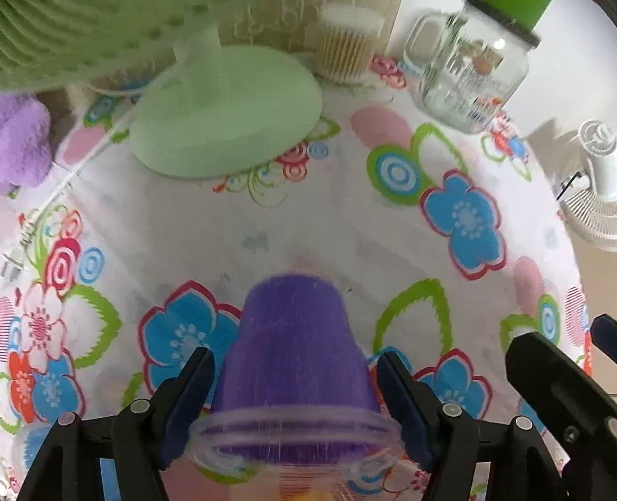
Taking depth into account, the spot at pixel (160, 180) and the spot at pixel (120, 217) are 4.3 cm apart.
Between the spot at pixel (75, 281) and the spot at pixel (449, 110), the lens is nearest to the spot at pixel (75, 281).
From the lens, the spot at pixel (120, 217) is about 17.3 cm away.
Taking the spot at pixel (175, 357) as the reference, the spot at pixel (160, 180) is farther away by 4.0 cm.
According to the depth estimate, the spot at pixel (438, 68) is 18.7 cm from the camera.
